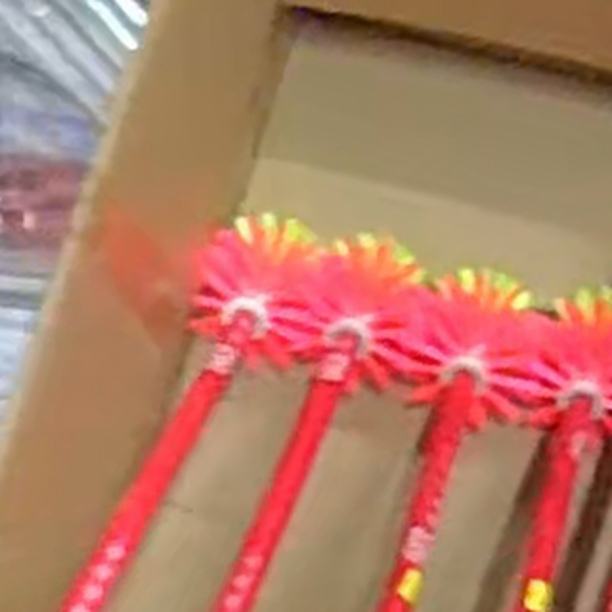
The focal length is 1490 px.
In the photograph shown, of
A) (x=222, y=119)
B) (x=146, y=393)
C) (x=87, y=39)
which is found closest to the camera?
(x=146, y=393)

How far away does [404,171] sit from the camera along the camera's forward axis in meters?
1.089

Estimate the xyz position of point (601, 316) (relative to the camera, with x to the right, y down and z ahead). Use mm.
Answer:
(192, 6, 954)

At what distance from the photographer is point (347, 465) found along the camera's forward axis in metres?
1.021

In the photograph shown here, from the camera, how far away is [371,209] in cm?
109.9

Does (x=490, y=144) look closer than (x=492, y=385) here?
No

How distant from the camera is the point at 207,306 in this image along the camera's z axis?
96.1 cm

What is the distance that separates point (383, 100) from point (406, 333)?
8.46 inches

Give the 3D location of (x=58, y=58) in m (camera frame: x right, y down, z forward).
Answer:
(-0.182, -0.183, 1.143)

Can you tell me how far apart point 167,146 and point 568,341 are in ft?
0.920

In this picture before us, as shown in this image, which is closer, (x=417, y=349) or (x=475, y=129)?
(x=417, y=349)

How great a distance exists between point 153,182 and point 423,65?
27.5 centimetres

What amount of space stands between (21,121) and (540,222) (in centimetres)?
45.0

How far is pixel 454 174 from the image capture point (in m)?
1.079

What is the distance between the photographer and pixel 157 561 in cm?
102.4

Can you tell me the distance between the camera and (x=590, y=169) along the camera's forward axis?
1033 millimetres

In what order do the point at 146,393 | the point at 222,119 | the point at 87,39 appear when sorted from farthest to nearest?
the point at 87,39 > the point at 222,119 > the point at 146,393

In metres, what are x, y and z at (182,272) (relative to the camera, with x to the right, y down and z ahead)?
(-0.077, -0.021, 0.957)

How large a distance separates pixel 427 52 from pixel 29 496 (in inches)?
18.87

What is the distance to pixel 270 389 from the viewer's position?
3.463ft

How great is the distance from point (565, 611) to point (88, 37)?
1.878 ft

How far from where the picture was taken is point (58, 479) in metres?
0.782

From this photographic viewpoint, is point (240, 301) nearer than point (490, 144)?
Yes
